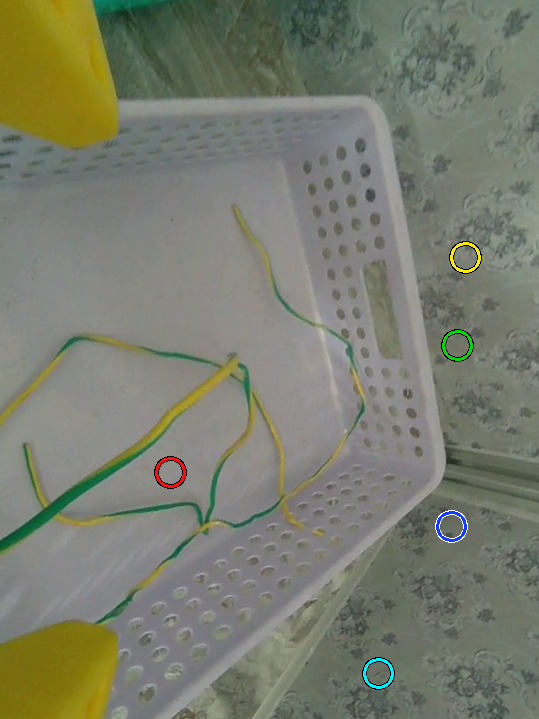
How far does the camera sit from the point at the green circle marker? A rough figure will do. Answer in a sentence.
Relative to the camera, the point at the green circle marker sits at a depth of 17 in.

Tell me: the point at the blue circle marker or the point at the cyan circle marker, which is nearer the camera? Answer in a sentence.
Out of the point at the blue circle marker and the point at the cyan circle marker, closest to the camera is the point at the cyan circle marker.

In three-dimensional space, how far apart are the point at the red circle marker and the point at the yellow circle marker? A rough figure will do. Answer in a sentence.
distance from the point at the red circle marker to the point at the yellow circle marker is roughly 10 in

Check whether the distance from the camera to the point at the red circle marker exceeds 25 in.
no

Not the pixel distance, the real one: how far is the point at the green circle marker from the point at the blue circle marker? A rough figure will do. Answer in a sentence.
The 3D distance between the point at the green circle marker and the point at the blue circle marker comes to 8 in.

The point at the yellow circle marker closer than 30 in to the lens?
yes

